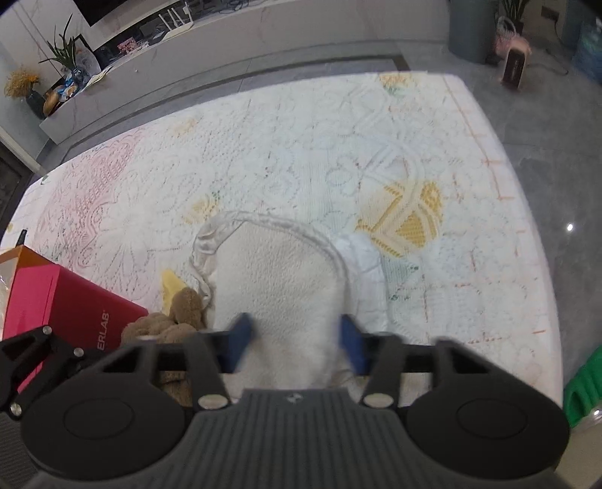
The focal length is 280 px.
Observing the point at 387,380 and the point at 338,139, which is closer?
the point at 387,380

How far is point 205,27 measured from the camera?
1.06 m

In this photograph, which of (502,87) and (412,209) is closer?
(412,209)

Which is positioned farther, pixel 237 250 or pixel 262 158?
pixel 262 158

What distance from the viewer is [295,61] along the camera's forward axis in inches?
45.30

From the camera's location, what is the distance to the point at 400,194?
0.24 meters

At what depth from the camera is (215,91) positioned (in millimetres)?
1192

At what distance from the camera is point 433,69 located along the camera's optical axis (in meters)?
0.92

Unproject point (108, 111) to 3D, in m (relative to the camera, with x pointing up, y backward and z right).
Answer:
(1.055, -1.527, -1.386)

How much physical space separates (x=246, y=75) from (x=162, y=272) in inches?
51.55

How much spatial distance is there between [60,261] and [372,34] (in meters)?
1.55

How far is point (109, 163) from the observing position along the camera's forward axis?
1.332ft

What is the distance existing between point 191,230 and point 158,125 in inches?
10.51

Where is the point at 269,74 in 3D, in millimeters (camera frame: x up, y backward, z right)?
(862, -1140, -134)

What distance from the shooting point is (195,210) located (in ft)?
0.97

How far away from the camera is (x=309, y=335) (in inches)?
5.34

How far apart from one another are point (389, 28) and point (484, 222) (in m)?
1.41
